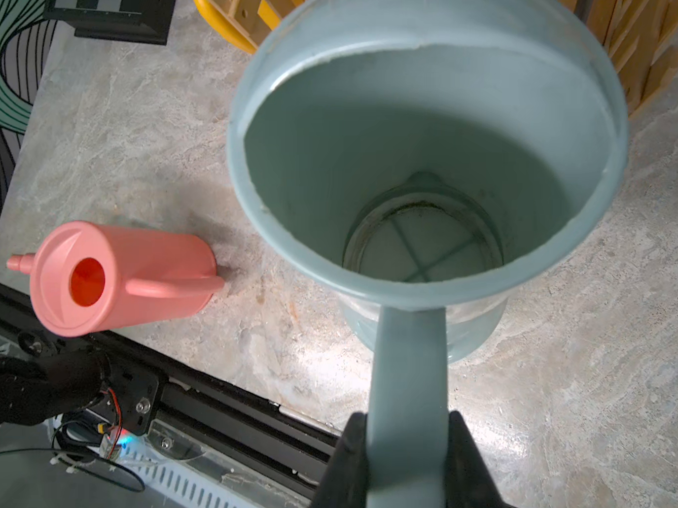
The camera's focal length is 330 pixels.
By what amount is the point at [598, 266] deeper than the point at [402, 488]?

Approx. 20.1 centimetres.

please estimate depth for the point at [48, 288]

Approx. 34.2 centimetres.

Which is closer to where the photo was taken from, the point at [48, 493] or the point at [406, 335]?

The point at [406, 335].

